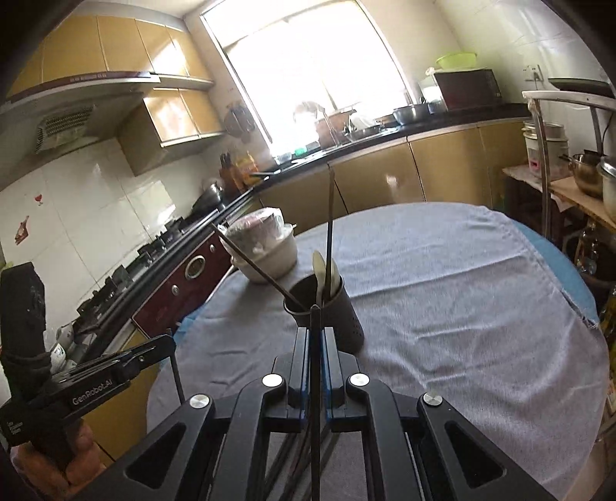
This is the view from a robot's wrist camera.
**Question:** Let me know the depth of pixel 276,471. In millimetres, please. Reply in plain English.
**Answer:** The estimated depth of pixel 276,471 from the camera is 199mm.

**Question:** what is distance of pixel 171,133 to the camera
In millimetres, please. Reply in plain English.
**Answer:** Pixel 171,133 is at a depth of 992mm.

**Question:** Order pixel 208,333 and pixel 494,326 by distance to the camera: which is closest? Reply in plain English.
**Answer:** Between pixel 208,333 and pixel 494,326, the one that comes first in depth is pixel 494,326.

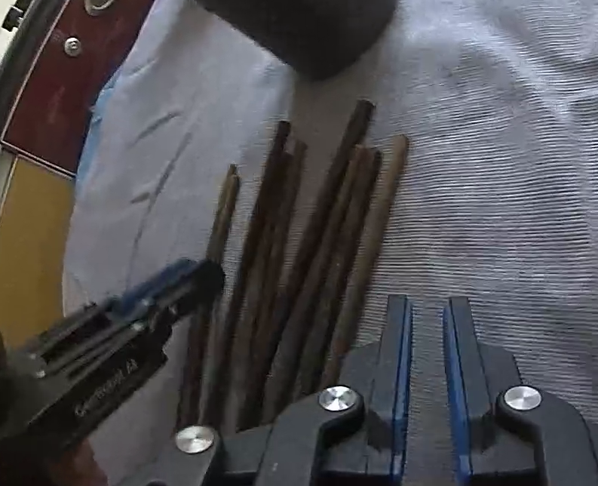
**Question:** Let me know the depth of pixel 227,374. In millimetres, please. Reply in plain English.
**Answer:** The estimated depth of pixel 227,374 from the camera is 225mm.

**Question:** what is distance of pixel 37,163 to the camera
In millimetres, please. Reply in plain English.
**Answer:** Pixel 37,163 is at a depth of 560mm.

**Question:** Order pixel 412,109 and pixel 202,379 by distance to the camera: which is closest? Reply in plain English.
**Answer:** Between pixel 412,109 and pixel 202,379, the one that comes first in depth is pixel 412,109.

